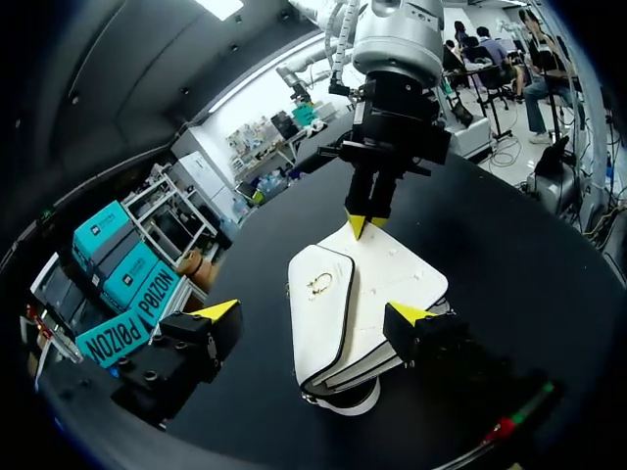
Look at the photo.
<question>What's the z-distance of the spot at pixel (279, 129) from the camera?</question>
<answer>4.518 m</answer>
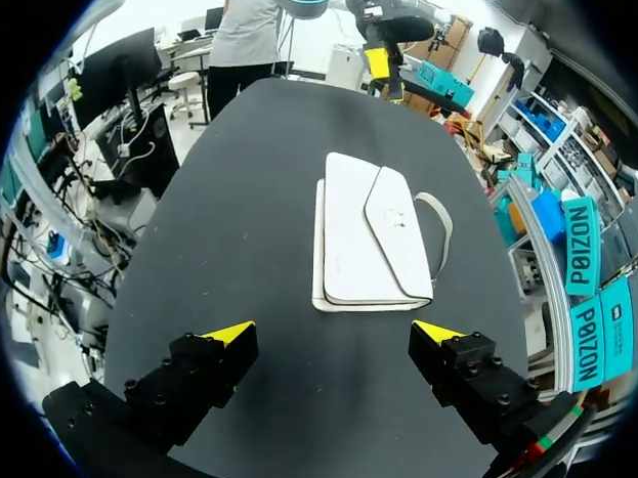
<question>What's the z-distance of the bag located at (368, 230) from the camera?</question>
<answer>0.236 m</answer>
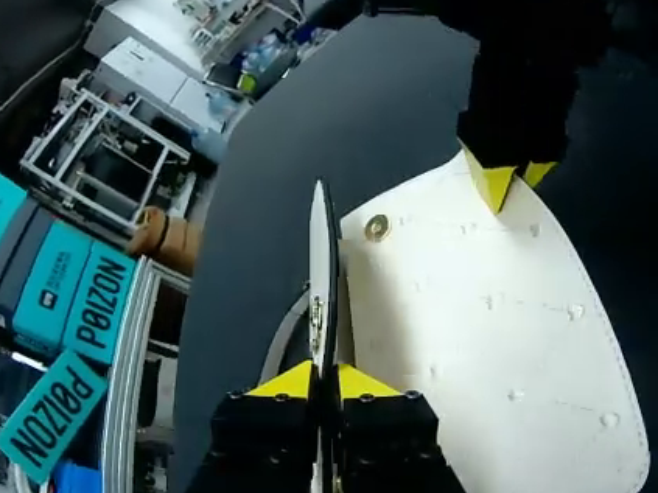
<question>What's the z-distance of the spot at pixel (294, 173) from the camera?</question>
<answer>0.382 m</answer>
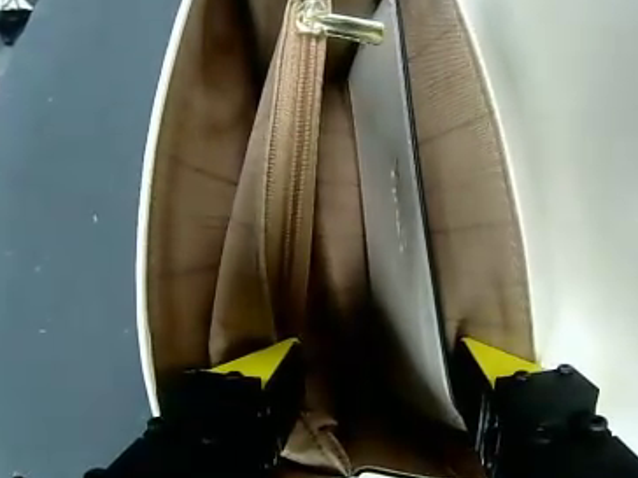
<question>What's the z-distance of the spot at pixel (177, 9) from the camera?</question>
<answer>0.200 m</answer>
